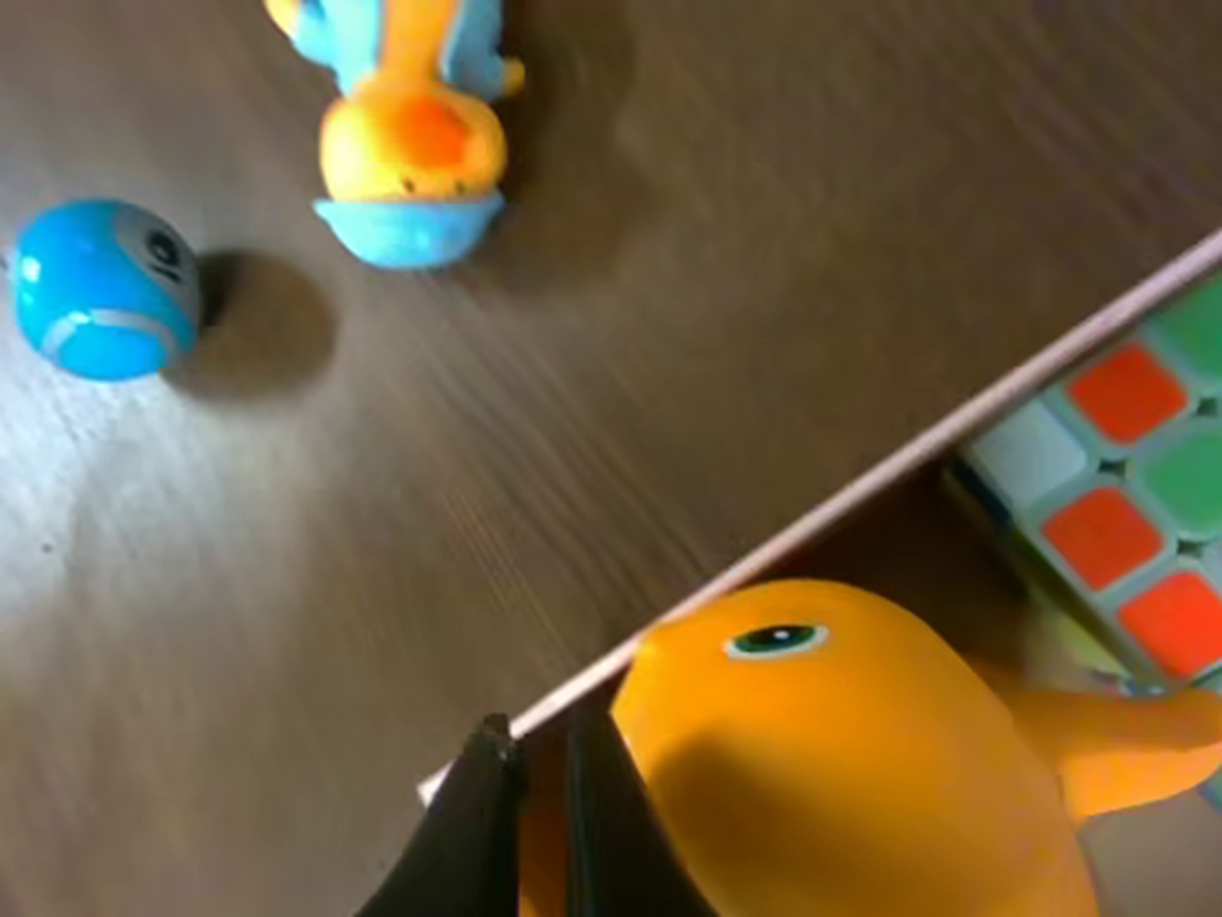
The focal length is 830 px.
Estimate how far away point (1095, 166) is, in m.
0.212
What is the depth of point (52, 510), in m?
0.320
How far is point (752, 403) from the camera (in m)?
0.235
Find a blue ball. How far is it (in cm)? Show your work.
Position in the image: (103, 266)
Opposite edges: (105, 202), (105, 378)
Size in pixels = 378 - 202 = 176 px
Physical size: about 5.6 cm
Depth = focal length * physical size / size in pixels = 830 * 5.6 / 176 = 26.4 cm
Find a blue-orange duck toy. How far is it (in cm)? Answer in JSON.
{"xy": [413, 143], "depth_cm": 22.9}
